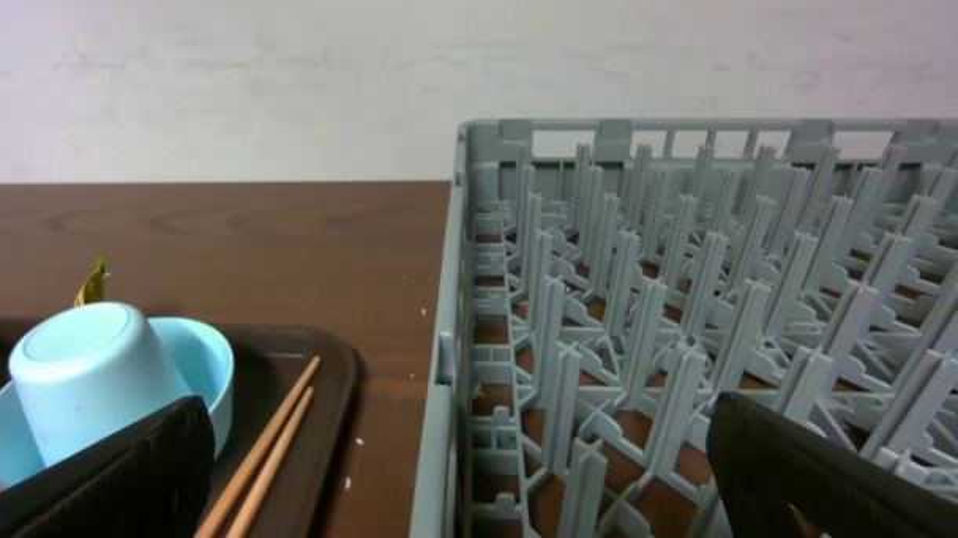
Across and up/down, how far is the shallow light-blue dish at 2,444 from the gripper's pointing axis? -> 21.9cm left / 11.8cm down
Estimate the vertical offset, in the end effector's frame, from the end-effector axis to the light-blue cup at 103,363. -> 7.1cm down
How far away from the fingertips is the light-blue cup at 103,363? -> 20.9cm
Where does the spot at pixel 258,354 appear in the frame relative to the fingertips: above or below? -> above
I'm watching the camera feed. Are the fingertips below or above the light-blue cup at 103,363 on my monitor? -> below
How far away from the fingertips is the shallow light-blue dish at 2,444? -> 27.4cm
